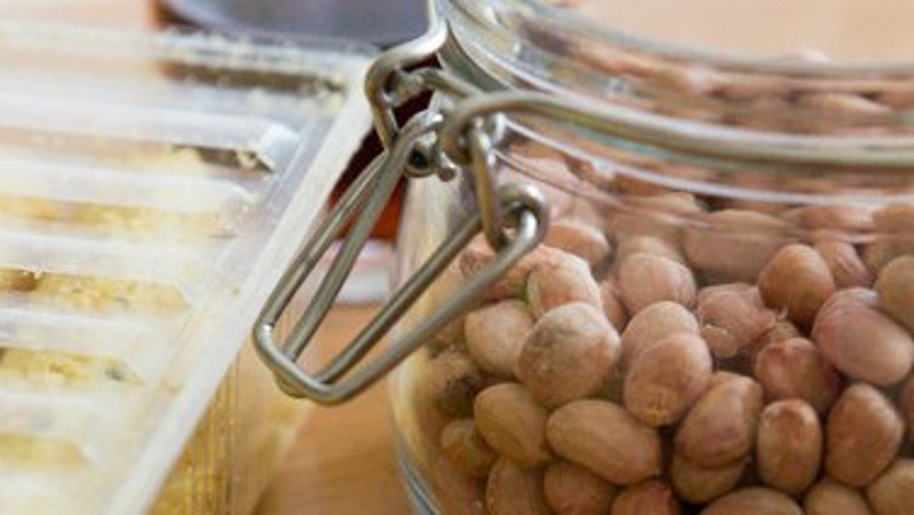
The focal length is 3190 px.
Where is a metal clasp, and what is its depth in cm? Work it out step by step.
Position in the image: (358, 217)
Opposite edges: (300, 392), (480, 110)
Size in pixels = √((480 - 300)² + (392 - 110)²) = 335 px
True size ≈ 4.5 cm
Distance = focal length × true size / size in pixels = 3190 × 4.5 / 335 = 42.9 cm
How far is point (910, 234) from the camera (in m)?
0.419
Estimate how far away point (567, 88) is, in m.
0.416
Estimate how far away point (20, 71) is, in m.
0.526
